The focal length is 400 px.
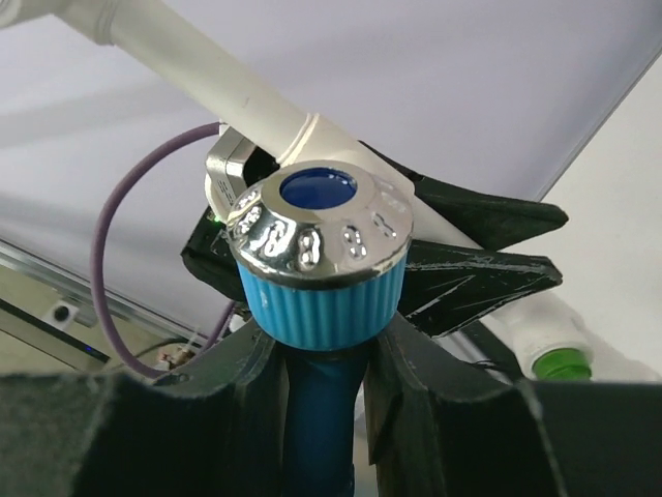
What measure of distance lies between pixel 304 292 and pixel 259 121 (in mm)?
109

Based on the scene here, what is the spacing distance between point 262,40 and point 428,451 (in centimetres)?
63.4

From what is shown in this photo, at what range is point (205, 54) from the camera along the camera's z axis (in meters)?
0.157

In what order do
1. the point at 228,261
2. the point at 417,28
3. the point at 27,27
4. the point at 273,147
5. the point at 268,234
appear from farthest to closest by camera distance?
the point at 417,28 > the point at 27,27 > the point at 228,261 > the point at 273,147 > the point at 268,234

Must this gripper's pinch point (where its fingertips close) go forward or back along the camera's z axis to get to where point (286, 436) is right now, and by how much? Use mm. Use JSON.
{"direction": "back", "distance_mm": 40}

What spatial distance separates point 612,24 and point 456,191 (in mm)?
740

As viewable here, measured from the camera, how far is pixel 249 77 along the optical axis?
0.547 feet

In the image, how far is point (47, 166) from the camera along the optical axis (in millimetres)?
597

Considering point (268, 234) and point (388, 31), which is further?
point (388, 31)

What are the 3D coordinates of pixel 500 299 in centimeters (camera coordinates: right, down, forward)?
(8.5, 2.3, 20.4)

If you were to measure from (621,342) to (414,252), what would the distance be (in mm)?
430

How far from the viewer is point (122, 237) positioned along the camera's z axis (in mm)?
652

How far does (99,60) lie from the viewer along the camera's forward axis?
0.552 meters

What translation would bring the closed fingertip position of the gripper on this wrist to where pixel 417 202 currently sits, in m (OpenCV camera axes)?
(0.044, -0.043, 0.052)

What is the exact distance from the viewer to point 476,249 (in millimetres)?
202

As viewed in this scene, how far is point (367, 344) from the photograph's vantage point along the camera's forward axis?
106 mm

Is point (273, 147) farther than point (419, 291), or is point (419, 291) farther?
point (419, 291)

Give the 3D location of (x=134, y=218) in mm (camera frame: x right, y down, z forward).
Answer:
(-316, -56, 643)

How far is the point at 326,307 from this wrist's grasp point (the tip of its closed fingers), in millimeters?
64

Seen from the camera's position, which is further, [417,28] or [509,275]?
[417,28]

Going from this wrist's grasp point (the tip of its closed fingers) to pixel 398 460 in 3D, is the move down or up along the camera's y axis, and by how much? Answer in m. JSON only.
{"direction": "down", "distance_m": 0.028}

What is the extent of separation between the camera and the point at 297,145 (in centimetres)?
17.2

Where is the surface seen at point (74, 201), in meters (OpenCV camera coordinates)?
(-0.401, -0.082, 0.623)

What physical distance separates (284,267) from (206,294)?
66.8 centimetres

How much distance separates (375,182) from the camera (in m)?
0.096

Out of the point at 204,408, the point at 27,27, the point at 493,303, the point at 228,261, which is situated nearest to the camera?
the point at 204,408

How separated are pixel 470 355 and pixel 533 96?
0.465 m
